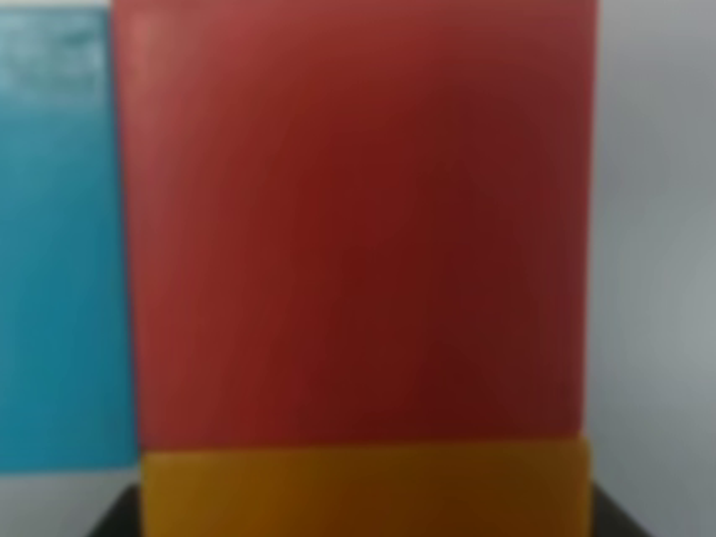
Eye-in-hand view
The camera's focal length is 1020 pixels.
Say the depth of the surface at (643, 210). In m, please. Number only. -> 0.200
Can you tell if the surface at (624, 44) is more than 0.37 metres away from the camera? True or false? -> false
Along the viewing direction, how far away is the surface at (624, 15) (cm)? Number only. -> 19.1
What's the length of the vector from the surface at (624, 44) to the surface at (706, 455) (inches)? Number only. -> 3.4
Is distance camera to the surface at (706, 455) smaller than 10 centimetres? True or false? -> false
